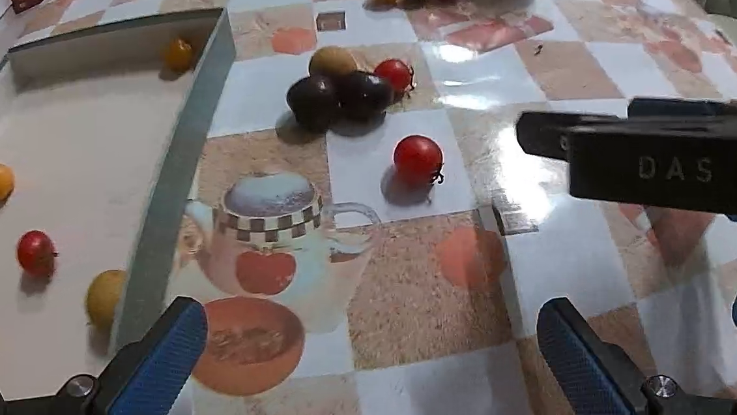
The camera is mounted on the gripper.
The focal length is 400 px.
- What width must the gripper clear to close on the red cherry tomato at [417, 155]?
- 0.9 inches
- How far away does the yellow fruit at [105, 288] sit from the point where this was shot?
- 5.0 inches
